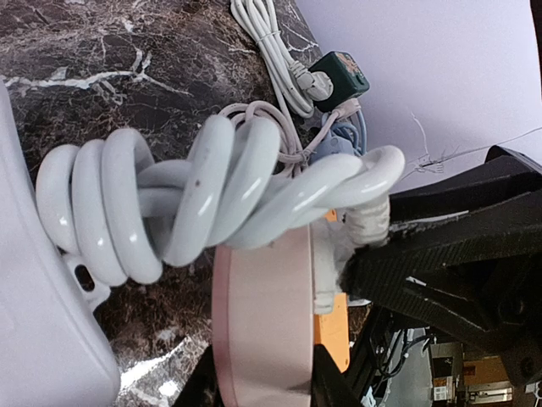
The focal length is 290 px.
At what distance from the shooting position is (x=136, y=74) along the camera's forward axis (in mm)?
176

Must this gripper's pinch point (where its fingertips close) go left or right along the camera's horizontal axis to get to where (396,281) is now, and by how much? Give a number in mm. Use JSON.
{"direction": "right", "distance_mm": 36}

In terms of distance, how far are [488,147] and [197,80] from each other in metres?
0.538

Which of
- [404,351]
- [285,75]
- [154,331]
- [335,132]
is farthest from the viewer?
[404,351]

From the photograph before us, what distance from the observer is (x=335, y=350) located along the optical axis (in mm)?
224

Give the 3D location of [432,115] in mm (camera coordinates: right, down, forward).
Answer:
(321, -169, 473)

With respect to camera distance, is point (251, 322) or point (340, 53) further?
point (340, 53)

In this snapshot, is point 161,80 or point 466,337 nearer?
point 466,337

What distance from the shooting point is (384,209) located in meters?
0.072

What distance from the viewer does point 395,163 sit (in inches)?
2.60

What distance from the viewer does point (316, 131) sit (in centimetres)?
34.2

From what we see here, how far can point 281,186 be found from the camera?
0.064 meters

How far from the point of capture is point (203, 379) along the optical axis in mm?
70

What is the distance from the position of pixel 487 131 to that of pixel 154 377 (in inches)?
24.32

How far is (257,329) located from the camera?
0.073 m

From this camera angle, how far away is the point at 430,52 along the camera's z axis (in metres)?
0.424

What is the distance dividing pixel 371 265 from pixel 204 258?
13.2 cm

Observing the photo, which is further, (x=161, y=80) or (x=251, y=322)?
(x=161, y=80)

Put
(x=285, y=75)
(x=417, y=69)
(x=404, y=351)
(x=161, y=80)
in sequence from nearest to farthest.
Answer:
(x=161, y=80) → (x=285, y=75) → (x=404, y=351) → (x=417, y=69)

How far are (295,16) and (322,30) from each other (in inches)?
2.99

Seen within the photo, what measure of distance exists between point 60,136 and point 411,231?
16.9cm

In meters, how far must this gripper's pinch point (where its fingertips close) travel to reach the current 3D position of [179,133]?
0.159

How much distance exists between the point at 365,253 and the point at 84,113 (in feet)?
0.534

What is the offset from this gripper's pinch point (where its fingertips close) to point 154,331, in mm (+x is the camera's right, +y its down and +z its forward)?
(-65, 18, 54)

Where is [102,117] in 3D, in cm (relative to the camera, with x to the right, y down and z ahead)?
(-9.7, -5.2, 15.1)

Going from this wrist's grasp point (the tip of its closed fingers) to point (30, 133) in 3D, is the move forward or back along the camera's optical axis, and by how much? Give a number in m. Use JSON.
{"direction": "forward", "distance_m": 0.023}

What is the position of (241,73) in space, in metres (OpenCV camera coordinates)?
(-0.022, -0.130, 0.268)
